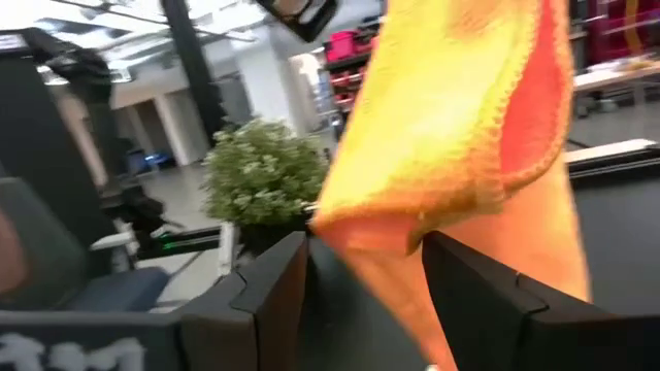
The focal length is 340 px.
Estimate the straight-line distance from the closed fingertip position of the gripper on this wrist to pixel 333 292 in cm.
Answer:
31.7

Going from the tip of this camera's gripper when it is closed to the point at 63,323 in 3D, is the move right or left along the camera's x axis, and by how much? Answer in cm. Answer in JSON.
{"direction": "left", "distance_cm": 3.9}

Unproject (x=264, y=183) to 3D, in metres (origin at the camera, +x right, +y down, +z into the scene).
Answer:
(-0.083, -0.005, 0.404)

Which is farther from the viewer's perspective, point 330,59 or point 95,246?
point 330,59

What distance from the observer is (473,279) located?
0.074m

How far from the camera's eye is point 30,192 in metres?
1.405

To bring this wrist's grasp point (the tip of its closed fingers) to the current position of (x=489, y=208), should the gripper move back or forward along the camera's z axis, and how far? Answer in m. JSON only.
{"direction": "back", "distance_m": 0.019}

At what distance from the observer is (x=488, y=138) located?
87 mm

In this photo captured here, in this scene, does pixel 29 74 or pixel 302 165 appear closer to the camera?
pixel 302 165

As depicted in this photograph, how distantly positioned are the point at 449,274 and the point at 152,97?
5.043 m

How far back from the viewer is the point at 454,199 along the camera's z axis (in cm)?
9.0

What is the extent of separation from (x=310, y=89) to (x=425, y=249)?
170.62 inches

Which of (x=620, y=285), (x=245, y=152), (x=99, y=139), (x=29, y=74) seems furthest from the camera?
(x=29, y=74)

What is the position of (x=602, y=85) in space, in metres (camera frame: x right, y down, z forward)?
(1.417, -0.544, 1.729)

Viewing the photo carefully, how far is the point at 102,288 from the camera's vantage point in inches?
57.18

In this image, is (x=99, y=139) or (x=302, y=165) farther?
(x=99, y=139)

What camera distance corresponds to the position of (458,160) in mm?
88

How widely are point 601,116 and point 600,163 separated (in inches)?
158.68

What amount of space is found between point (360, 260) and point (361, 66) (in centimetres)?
220.8

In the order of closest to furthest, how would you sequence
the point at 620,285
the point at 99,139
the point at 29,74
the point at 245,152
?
the point at 620,285 < the point at 245,152 < the point at 99,139 < the point at 29,74

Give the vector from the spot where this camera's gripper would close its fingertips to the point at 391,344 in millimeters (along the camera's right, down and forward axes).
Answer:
(43, 125, 194)

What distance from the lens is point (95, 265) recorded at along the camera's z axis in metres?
1.584

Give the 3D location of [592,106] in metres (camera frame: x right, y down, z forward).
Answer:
(3.046, -0.961, 3.864)

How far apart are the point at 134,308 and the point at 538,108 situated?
5.022ft

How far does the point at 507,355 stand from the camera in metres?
0.063

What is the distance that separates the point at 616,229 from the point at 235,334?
47.7cm

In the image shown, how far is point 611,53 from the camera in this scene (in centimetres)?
354.0
